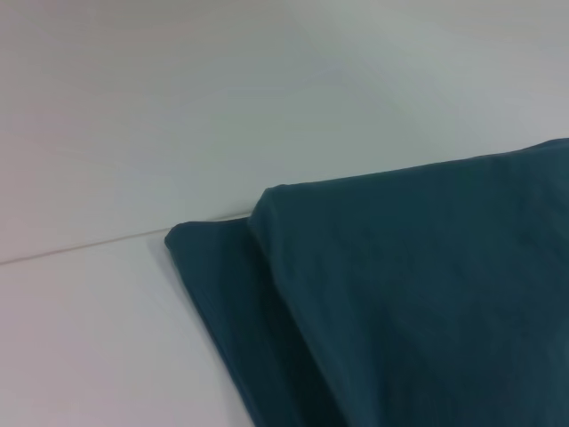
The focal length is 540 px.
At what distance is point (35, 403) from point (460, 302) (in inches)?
8.68

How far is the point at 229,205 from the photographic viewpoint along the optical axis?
358mm

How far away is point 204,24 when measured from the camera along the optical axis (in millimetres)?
603

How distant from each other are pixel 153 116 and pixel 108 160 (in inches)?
2.73

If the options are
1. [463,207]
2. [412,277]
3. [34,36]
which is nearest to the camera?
[412,277]

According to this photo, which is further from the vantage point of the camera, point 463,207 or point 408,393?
point 463,207

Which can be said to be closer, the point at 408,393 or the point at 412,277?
the point at 408,393

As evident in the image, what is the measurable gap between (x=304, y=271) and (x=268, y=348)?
5.8 cm

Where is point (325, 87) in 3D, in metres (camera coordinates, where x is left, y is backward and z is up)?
(-0.044, -0.504, 0.121)

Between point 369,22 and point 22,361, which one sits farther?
point 369,22

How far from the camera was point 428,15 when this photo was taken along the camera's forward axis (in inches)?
26.82

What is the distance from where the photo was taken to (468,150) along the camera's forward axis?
434 mm

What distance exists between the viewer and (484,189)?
15.44 inches

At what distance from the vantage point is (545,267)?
0.332 metres

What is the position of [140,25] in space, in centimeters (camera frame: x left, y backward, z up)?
(14.7, -58.4, 20.5)

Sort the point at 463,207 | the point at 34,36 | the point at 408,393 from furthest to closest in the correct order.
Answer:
the point at 34,36
the point at 463,207
the point at 408,393

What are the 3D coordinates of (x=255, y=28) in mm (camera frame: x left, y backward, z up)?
(25, -605, 210)

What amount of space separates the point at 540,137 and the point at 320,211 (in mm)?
226

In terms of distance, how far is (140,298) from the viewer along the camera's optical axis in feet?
0.960

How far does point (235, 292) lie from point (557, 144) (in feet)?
1.023

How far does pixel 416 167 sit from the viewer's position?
1.342 feet

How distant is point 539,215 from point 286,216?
17.3 cm

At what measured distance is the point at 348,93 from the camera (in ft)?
1.632
